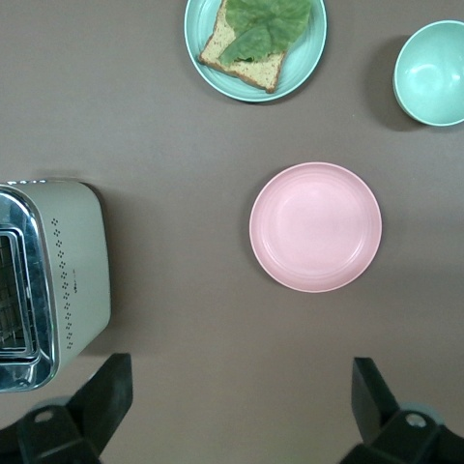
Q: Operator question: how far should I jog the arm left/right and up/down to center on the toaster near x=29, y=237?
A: left 10.1 inches, then up 1.5 inches
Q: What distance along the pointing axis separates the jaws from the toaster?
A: 10.2 inches
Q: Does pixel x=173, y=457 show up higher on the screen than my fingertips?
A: no
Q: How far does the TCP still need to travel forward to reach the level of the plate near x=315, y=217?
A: 16.8 inches
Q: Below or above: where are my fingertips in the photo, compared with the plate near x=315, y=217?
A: below
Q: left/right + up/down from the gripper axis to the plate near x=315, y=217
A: right 3.4 inches, then up 2.1 inches
